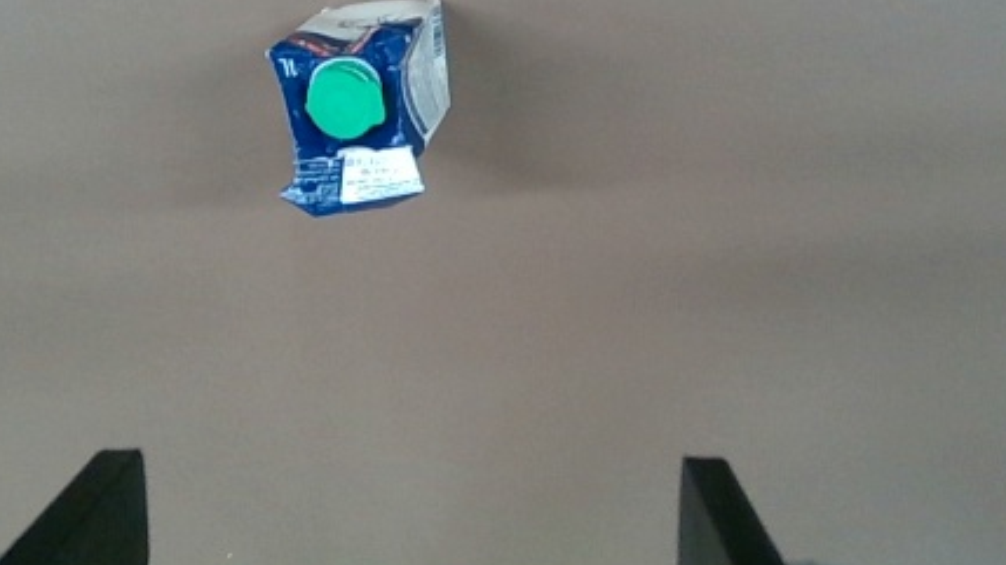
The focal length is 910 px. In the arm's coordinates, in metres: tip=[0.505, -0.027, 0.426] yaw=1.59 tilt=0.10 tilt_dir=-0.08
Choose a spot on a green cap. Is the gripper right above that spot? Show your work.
Green cap: at (343, 104)
Going straight down, the gripper lands at: (465, 100)
Gap right in the image ≈ -0.046 m
Gap up in the image ≈ 0.031 m
Image right, in the arm's axes = (cos(yaw), sin(yaw)) = (cos(1.59), sin(1.59)) = (-0.019, 1.000)
Image up, in the arm's axes = (-sin(yaw), cos(yaw)) = (-1.000, -0.019)
Move = gap right × image right + gap up × image up = -0.046 × (-0.019, 1.000) + 0.031 × (-1.000, -0.019) = (-0.030, -0.047) m
New position = tip + move = (0.505, -0.027) + (-0.030, -0.047) = (0.475, -0.074) m
Length of the move = √((-0.030)² + (-0.047)²) = 0.056 m
Lined up (within 0.02 m)? 0.056 ≥ 0.02, so no
